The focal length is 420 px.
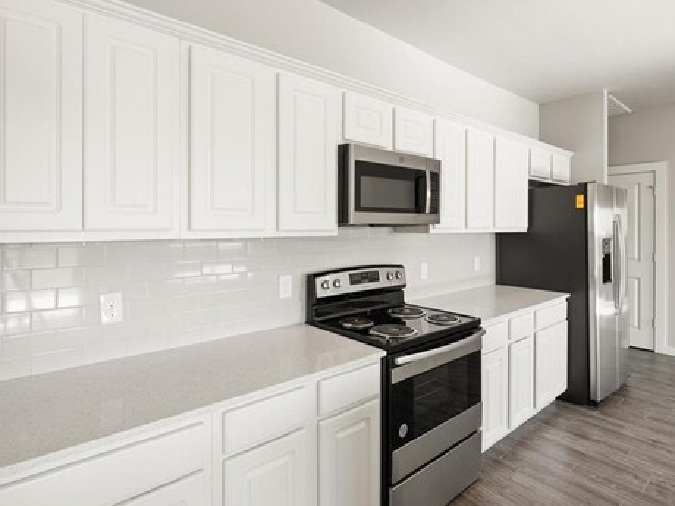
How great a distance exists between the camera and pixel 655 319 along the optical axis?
467 cm

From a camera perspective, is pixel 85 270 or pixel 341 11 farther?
pixel 341 11

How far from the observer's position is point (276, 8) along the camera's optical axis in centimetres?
223

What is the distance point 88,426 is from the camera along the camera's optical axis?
1.17 m

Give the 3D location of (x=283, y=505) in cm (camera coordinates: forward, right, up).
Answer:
(154, -19, -92)

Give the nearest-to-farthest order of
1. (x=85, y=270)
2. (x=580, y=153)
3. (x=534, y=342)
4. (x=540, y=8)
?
1. (x=85, y=270)
2. (x=540, y=8)
3. (x=534, y=342)
4. (x=580, y=153)

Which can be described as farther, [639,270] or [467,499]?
[639,270]

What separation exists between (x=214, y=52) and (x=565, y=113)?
3808 mm

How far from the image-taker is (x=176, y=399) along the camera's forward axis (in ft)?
4.40

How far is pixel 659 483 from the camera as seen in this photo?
235 cm

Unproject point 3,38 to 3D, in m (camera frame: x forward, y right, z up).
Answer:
(1.22, -0.97, 0.62)

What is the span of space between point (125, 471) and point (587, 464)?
2606 millimetres

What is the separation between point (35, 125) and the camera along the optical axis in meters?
1.28

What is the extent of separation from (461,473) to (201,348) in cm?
151

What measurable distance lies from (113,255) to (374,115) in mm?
1465

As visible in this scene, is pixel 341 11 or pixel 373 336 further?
pixel 341 11

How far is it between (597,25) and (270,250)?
260 centimetres

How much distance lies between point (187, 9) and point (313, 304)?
5.08 feet

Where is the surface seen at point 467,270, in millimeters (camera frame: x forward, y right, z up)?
(3522, 1101, -148)

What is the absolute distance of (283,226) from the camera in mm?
1910

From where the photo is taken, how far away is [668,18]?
8.59 feet

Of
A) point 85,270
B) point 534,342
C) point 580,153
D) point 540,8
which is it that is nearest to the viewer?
point 85,270

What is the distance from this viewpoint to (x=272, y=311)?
2.19 metres
